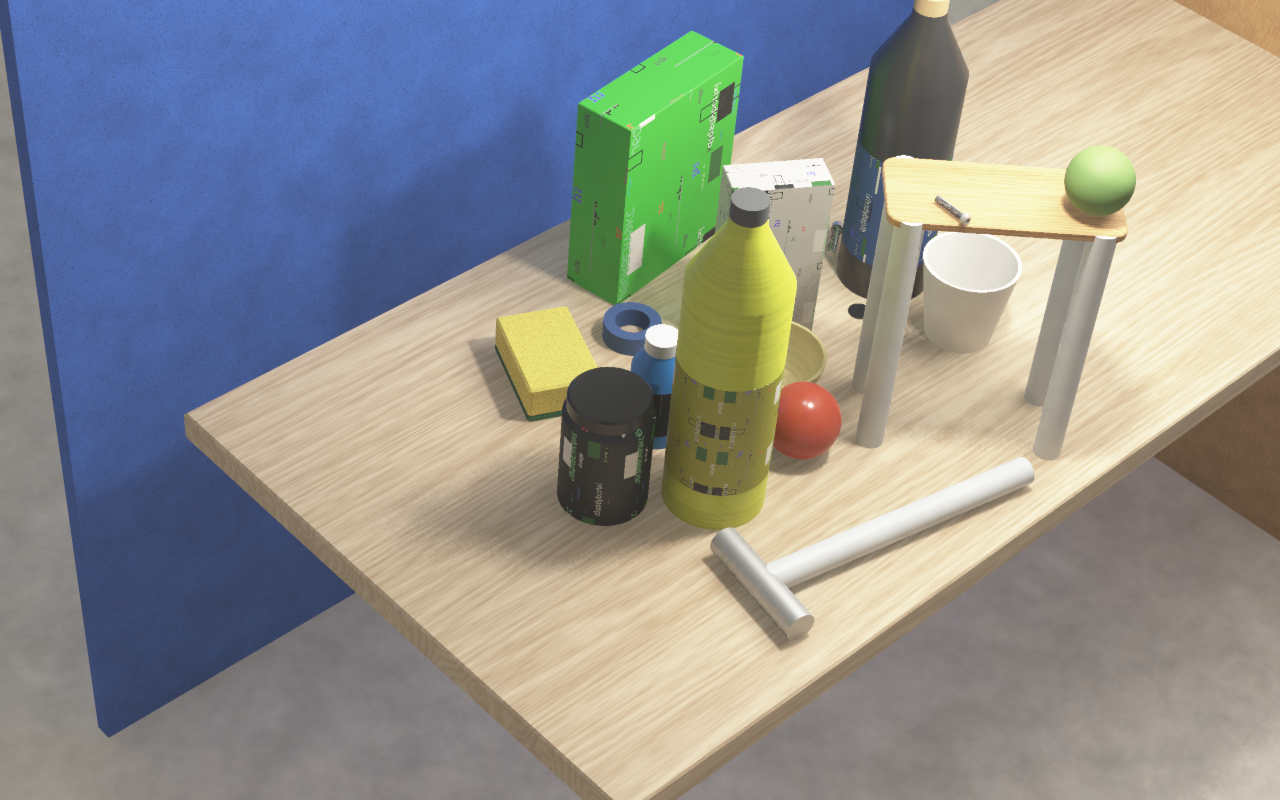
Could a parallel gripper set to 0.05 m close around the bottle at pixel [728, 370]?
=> Nope.
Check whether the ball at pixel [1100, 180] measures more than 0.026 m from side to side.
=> Yep.
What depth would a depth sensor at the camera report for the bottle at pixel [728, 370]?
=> 1.76 m.
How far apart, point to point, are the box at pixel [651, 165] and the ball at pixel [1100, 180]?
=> 0.42 m.
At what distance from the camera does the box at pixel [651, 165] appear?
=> 2.00 m.
